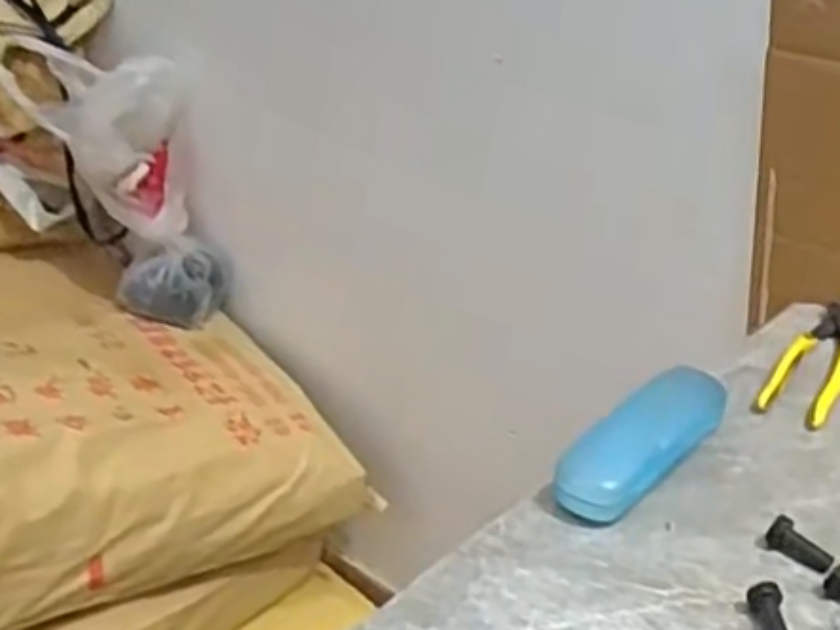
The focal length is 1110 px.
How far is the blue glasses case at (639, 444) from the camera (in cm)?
66.3
